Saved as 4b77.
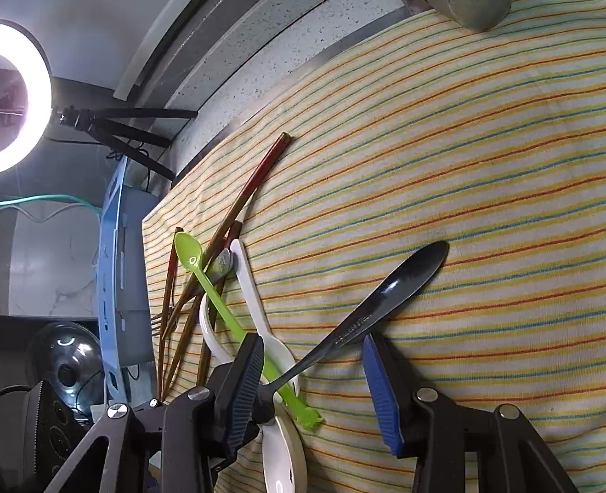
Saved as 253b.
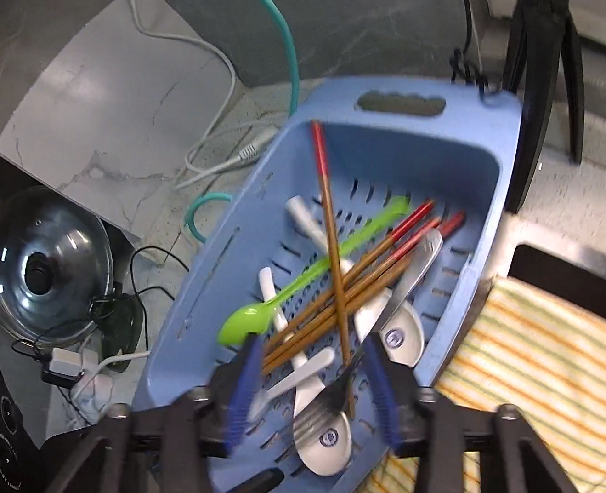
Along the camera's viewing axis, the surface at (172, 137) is 0.362 m out.
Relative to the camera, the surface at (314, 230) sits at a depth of 0.234 m.
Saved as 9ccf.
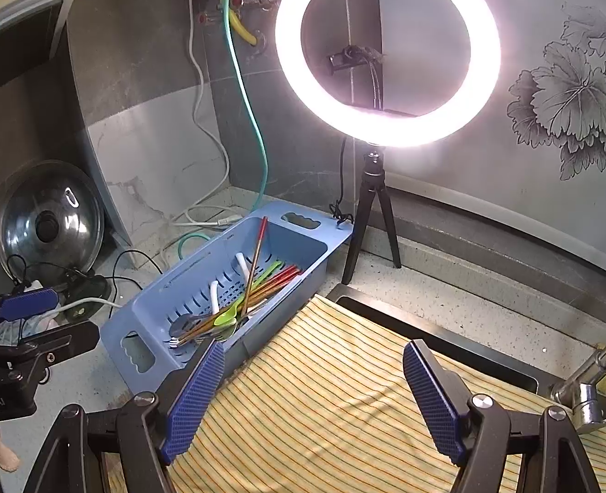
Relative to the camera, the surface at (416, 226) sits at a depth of 0.443 m.
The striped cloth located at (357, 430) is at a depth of 0.240 m.
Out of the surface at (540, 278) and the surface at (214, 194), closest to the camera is the surface at (540, 278).
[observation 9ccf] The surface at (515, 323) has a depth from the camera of 0.347 m.
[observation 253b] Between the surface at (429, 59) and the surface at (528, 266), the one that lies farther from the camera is the surface at (429, 59).
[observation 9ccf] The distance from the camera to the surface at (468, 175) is 0.388 m.
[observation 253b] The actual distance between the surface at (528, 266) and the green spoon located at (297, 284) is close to 0.188 m.
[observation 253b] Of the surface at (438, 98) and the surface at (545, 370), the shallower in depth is the surface at (545, 370).
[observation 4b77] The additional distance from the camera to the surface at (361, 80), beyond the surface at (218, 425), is 0.068 m.
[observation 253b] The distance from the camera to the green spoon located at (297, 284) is 0.233 m.
